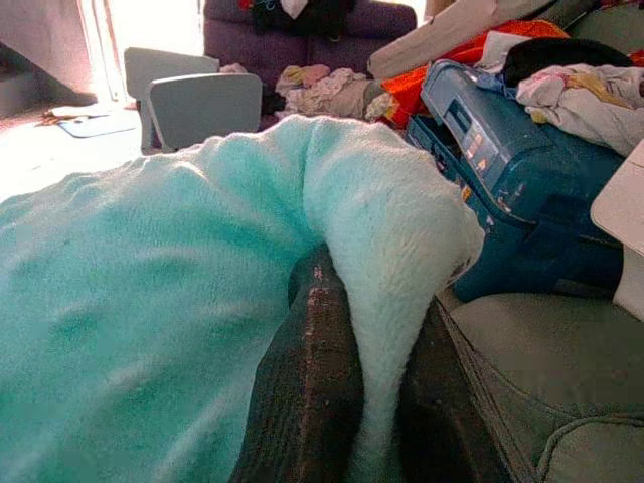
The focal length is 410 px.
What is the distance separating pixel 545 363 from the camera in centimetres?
48.9

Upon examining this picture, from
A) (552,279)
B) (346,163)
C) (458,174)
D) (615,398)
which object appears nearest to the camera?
(346,163)

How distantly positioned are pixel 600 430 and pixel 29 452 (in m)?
0.491

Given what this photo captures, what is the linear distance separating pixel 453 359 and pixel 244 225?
2.56 inches

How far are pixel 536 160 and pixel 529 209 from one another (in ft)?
0.252

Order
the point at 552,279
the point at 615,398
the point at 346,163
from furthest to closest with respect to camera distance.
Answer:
the point at 552,279 > the point at 615,398 > the point at 346,163

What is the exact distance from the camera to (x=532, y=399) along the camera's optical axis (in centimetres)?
46.3

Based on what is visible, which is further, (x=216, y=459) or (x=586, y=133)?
(x=586, y=133)

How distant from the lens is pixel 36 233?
0.392 ft

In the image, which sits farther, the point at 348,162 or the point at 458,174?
the point at 458,174

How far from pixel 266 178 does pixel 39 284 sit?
6.1 cm

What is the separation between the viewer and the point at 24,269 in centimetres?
10.6

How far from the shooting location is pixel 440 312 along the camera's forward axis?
0.068 meters

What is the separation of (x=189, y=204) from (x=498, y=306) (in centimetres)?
57.3

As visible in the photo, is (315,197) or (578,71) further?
(578,71)

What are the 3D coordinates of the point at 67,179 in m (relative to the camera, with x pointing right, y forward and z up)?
(-0.093, 0.153, 0.022)

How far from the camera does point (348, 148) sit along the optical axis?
0.098m

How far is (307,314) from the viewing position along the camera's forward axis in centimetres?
6.4

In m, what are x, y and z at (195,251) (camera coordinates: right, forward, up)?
(-0.031, 0.104, -0.003)

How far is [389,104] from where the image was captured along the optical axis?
1297mm

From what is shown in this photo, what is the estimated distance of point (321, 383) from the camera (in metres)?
0.055

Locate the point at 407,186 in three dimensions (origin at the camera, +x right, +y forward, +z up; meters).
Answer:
(0.015, 0.072, 0.009)
